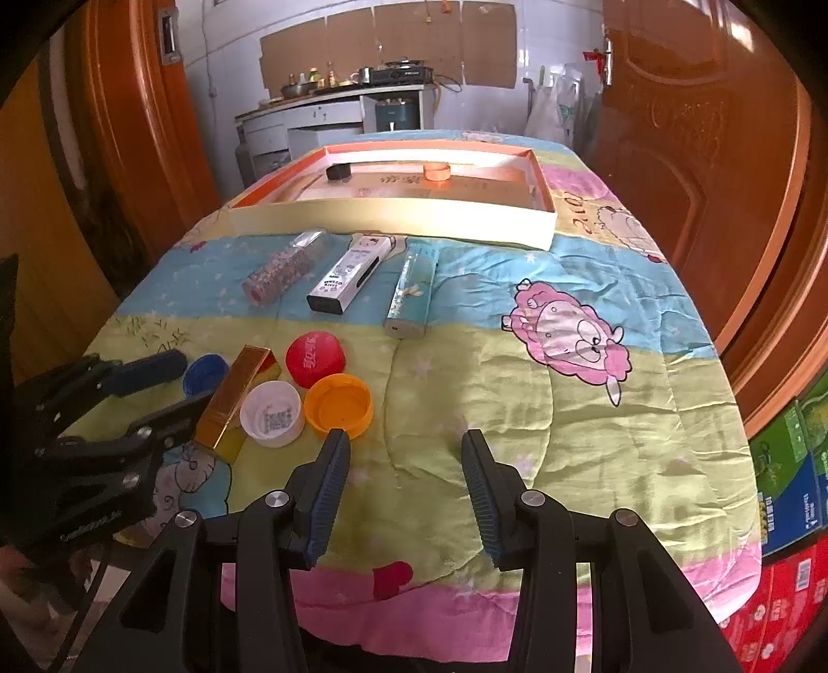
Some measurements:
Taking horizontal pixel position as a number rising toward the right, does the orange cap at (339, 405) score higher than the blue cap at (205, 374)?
yes

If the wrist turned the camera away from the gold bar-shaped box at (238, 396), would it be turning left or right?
right

